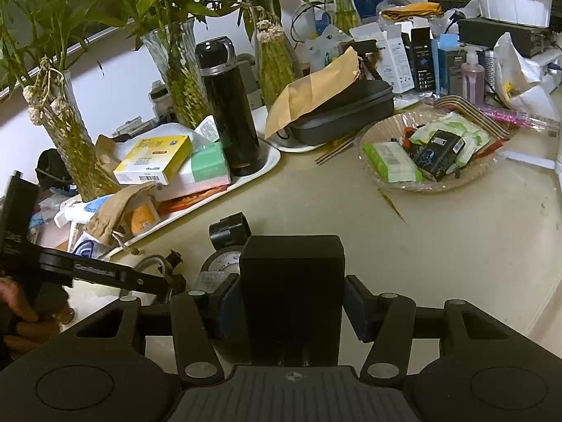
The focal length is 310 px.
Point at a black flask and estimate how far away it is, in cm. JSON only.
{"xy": [231, 110], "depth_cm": 47.6}
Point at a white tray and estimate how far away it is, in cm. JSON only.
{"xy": [272, 160], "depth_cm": 54.7}
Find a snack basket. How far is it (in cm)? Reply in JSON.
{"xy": [426, 185], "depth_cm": 39.2}
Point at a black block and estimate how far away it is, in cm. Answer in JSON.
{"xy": [292, 294], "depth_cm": 11.7}
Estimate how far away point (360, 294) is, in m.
0.105
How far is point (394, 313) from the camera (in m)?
0.083
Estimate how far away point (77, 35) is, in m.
0.425
